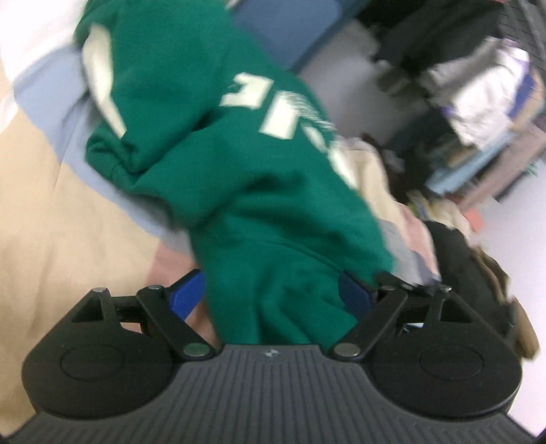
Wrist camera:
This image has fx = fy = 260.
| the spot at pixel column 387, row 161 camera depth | 186.5 centimetres |
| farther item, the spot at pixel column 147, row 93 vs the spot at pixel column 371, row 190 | the spot at pixel column 371, row 190 |
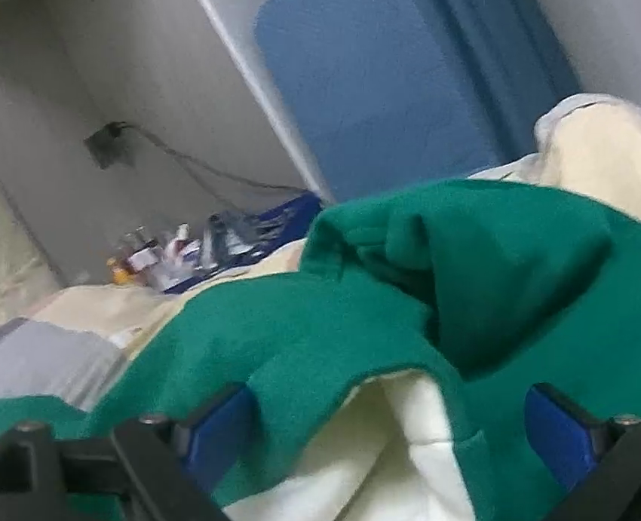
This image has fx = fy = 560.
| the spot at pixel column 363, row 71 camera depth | 110.2 centimetres |
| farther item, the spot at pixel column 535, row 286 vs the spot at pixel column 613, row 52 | the spot at pixel column 613, row 52 |
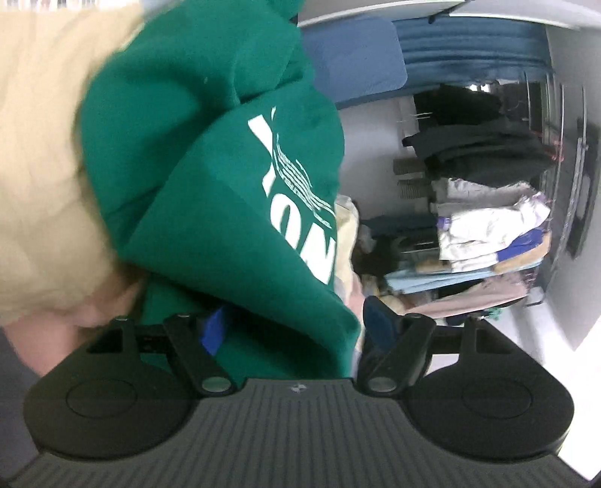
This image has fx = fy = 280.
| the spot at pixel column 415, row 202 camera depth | 223.7 centimetres |
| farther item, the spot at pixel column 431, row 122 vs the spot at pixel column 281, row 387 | the spot at pixel column 431, row 122 |
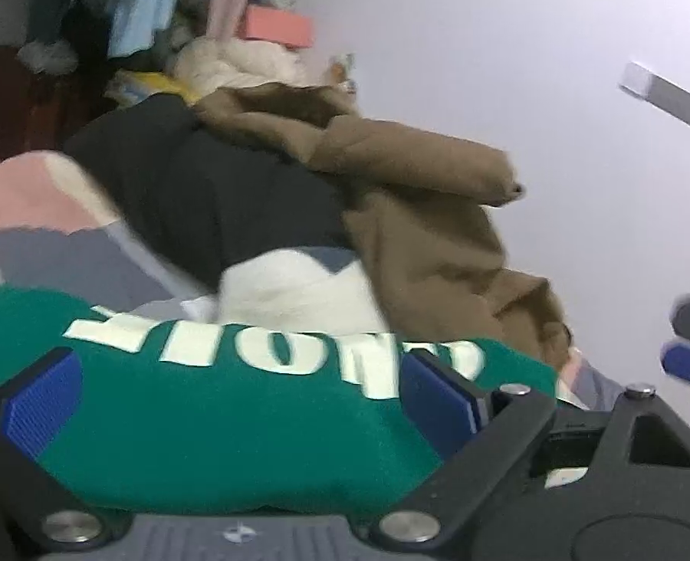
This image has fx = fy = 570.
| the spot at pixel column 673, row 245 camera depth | 161.9 centimetres |
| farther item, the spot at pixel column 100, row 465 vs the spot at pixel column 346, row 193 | the spot at pixel column 346, row 193 |
